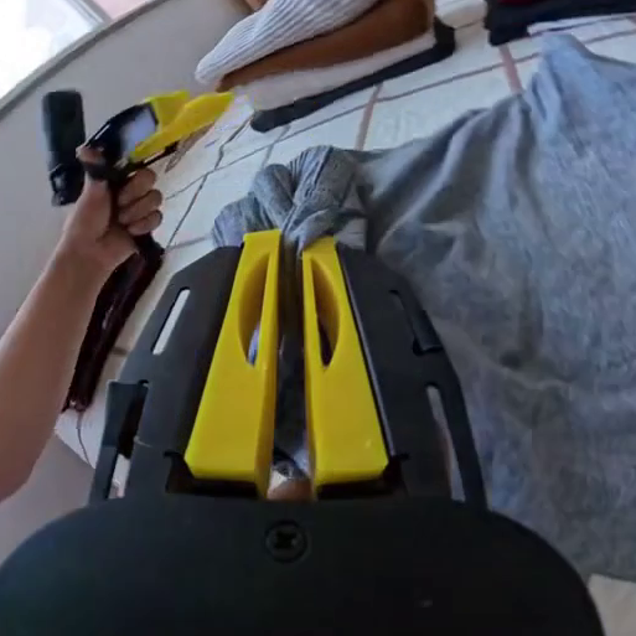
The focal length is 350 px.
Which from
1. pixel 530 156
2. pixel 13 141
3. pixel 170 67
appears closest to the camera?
pixel 530 156

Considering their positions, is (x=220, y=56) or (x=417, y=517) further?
(x=220, y=56)

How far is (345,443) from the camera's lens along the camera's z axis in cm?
6.8

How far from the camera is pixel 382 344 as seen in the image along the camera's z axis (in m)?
0.085

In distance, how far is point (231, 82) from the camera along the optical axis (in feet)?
1.758

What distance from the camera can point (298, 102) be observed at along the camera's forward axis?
551 mm

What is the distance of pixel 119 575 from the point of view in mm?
40

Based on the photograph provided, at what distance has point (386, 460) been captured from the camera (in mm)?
66

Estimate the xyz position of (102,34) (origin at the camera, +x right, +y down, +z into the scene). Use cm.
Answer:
(-79.3, -103.9, 86.0)

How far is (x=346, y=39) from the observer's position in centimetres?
42.1

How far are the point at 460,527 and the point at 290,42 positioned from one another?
2.016 ft

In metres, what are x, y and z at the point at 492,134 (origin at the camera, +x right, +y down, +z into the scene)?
(0.157, -0.157, 0.260)

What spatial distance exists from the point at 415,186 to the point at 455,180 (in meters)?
0.037

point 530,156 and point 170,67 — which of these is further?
point 170,67

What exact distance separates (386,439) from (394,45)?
0.560 metres

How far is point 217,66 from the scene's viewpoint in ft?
1.631

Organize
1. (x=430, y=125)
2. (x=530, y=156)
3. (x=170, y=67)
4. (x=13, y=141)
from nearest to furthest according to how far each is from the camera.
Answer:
(x=530, y=156)
(x=430, y=125)
(x=13, y=141)
(x=170, y=67)

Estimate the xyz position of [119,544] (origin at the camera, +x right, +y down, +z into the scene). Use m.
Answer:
(-0.031, 0.037, 0.044)

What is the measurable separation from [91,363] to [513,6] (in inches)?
32.19

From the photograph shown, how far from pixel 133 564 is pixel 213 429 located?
0.031 m

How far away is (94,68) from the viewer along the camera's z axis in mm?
868

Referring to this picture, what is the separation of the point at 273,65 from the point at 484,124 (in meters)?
0.401

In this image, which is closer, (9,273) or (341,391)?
(341,391)
